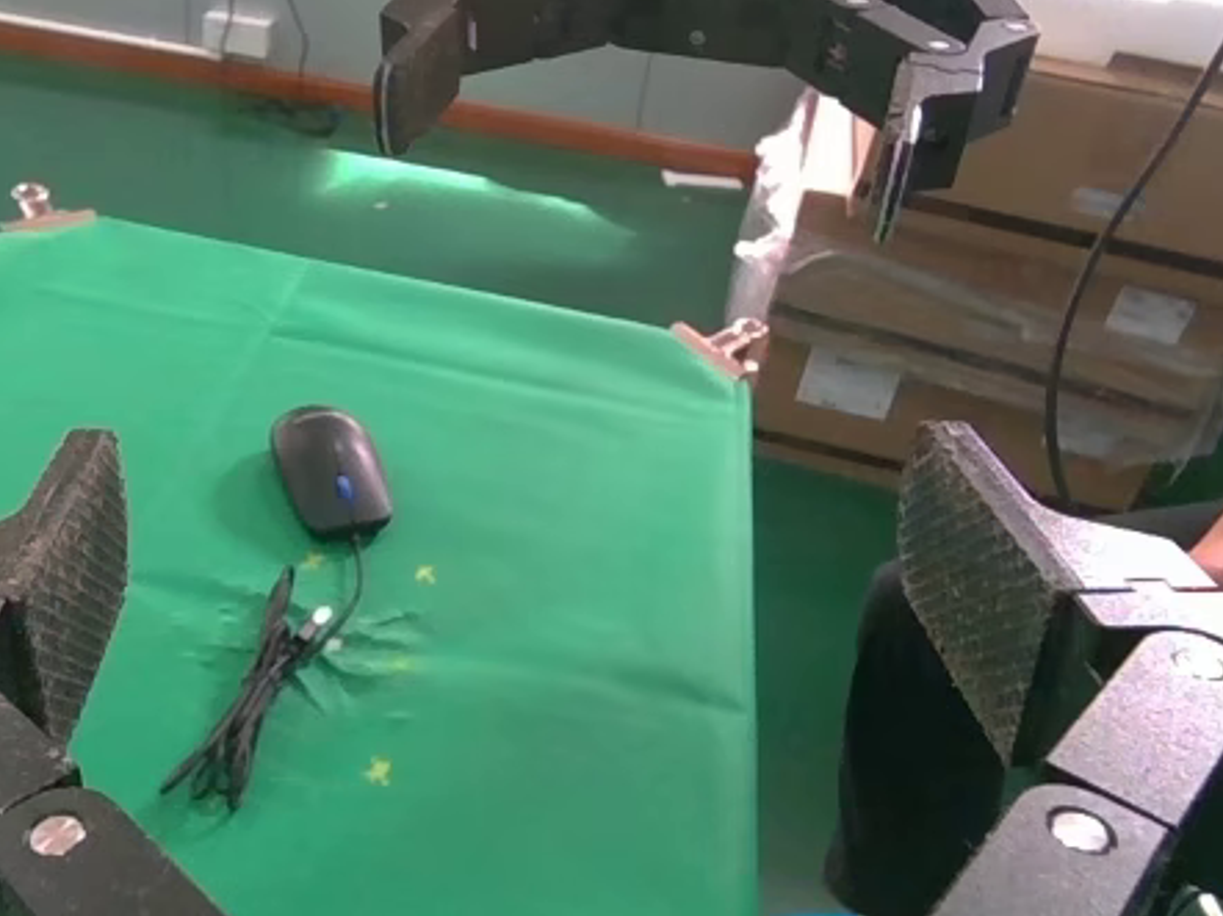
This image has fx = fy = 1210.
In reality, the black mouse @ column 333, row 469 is 0.055 m wide.
